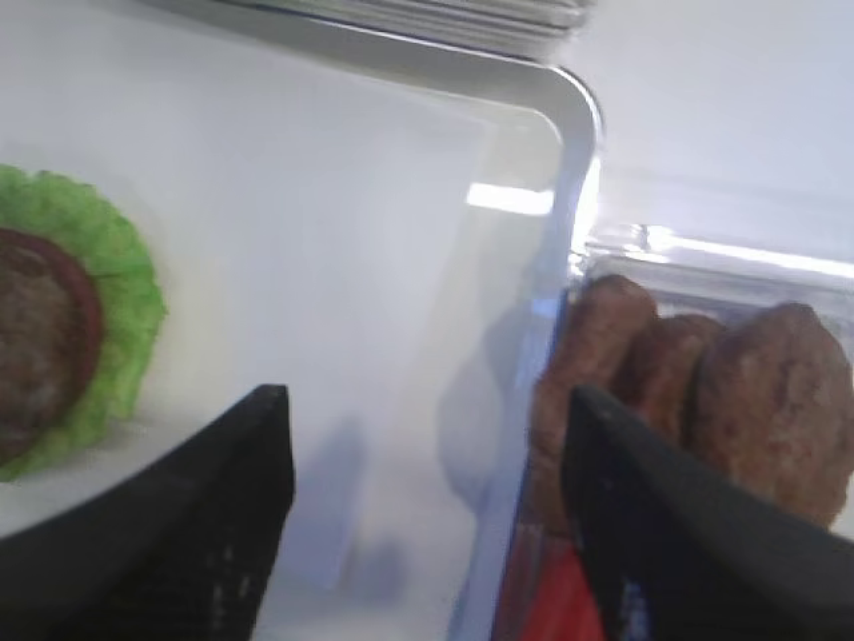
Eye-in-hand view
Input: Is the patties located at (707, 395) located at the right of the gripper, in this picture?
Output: Yes.
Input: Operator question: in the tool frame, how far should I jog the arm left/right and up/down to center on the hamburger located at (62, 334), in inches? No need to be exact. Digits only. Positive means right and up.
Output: (-5, -1)
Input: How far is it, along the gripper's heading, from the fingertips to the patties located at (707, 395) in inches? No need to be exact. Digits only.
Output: 3
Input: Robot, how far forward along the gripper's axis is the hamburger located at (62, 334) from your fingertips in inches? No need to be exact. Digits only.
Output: 4
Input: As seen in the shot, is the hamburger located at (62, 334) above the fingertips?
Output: Yes.
